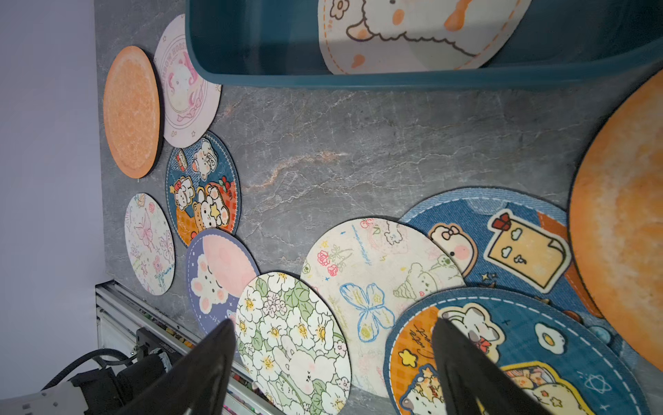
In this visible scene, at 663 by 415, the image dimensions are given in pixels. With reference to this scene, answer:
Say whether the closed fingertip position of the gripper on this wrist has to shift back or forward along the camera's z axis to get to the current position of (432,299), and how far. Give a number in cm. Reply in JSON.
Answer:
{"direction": "forward", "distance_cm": 11.2}

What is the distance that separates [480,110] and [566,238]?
0.105 m

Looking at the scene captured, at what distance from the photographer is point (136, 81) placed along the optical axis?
15.53 inches

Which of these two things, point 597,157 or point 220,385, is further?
point 597,157

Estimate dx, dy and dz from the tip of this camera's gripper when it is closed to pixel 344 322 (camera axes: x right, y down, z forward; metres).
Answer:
(0.013, 0.070, 0.158)

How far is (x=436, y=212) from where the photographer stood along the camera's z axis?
20.1 centimetres

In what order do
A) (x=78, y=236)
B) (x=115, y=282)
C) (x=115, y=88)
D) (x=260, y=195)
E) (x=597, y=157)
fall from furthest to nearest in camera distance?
(x=115, y=282) > (x=78, y=236) > (x=115, y=88) > (x=260, y=195) > (x=597, y=157)

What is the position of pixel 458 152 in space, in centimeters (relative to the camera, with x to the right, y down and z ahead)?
(10.4, -3.9, 19.1)

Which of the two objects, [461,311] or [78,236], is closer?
[461,311]

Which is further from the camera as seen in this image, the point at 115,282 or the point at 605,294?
the point at 115,282

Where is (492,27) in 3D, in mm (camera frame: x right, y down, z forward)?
(120, -122, 173)

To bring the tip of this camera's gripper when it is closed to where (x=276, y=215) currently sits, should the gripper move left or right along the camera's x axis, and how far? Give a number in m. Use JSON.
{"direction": "left", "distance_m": 0.068}

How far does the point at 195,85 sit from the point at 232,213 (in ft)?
0.590

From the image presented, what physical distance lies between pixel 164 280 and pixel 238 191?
254mm

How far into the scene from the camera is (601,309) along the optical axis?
15.6cm

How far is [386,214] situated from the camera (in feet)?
0.729

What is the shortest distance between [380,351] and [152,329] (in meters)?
0.464

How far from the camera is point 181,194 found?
14.71 inches

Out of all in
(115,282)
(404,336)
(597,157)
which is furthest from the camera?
(115,282)

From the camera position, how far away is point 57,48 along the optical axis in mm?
449

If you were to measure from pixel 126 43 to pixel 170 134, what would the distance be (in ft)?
0.639

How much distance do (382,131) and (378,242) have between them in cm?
9.9

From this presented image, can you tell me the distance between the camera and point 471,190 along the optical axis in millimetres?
188

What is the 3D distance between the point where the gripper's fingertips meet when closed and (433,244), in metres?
0.142

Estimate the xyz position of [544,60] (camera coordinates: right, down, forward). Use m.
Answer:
(0.148, -0.092, 0.161)

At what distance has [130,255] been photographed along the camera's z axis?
0.474 meters

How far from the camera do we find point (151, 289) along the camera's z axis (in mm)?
447
